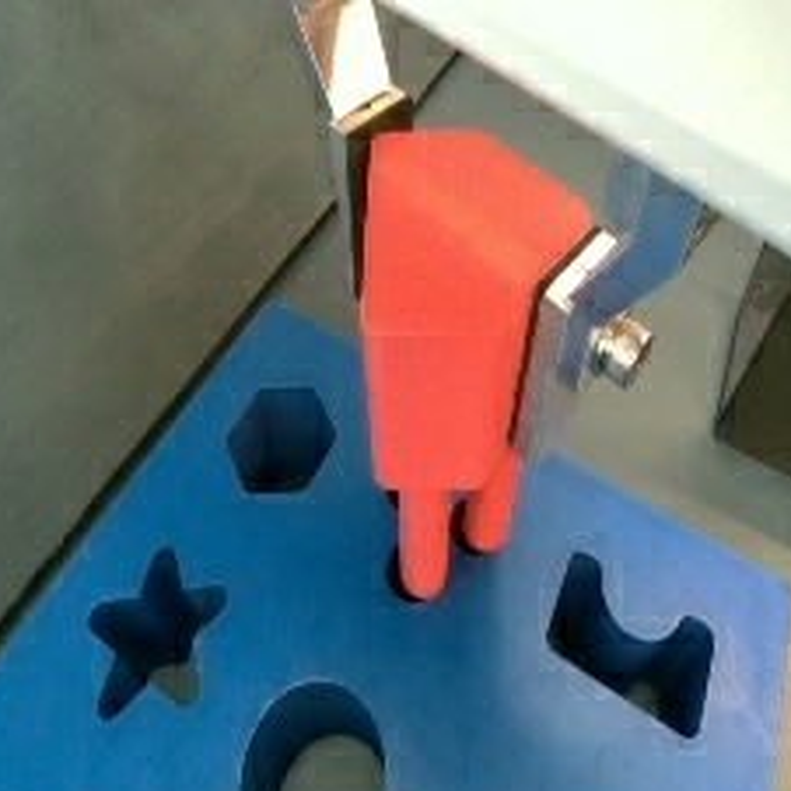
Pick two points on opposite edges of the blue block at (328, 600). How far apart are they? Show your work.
Physical size: about 26.1 cm
Opposite edges: (43, 600), (789, 600)
Size in pixels = 789 - 43 = 746 px
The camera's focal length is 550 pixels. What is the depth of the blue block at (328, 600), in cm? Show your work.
Distance = focal length * physical size / size in pixels = 550 * 26.1 / 746 = 19.2 cm
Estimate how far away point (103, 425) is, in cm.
26.2
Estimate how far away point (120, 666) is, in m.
0.184
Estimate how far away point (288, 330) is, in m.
0.247
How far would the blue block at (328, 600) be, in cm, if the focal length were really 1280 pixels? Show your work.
Distance = focal length * physical size / size in pixels = 1280 * 26.1 / 746 = 44.8 cm
